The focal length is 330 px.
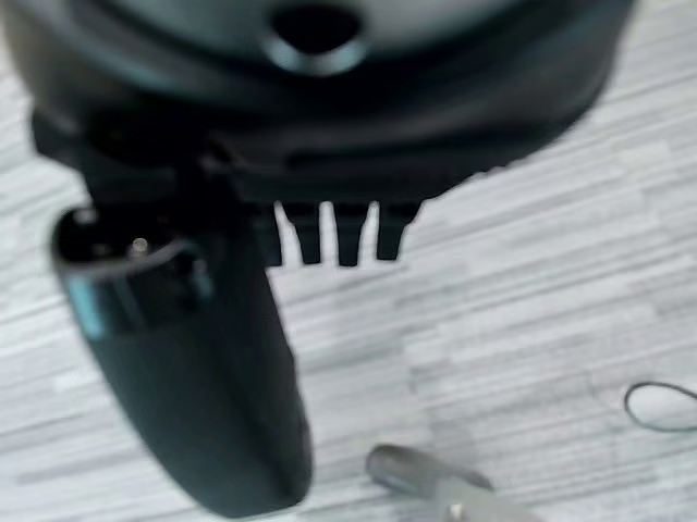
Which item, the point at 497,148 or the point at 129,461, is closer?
the point at 497,148

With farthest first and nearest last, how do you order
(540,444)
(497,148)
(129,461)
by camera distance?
(129,461)
(540,444)
(497,148)

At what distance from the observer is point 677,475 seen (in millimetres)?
486

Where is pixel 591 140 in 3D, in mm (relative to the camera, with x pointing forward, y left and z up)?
(665, -493, 265)

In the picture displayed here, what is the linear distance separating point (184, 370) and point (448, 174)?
0.217 feet

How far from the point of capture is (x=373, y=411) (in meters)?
0.61

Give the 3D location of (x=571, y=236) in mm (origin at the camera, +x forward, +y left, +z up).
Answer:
(622, -421, 67)

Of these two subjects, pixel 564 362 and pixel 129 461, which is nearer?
pixel 564 362

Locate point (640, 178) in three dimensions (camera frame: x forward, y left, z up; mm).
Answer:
(626, -559, 178)

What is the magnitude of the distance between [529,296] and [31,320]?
4.097 feet

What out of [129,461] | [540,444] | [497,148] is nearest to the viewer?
[497,148]

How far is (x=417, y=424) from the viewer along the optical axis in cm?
58.2

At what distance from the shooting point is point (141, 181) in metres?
0.06

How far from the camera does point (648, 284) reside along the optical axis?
0.57 m

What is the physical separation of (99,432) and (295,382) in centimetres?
91.0

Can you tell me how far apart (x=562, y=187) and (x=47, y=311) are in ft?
4.26

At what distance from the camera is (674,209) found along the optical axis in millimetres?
593

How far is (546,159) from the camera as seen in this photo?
0.68 metres

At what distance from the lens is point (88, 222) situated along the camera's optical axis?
6.4cm

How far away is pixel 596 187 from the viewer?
25.11 inches

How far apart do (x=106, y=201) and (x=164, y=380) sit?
0.04 m

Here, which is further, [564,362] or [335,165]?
[564,362]

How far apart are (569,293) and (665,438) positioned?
256mm
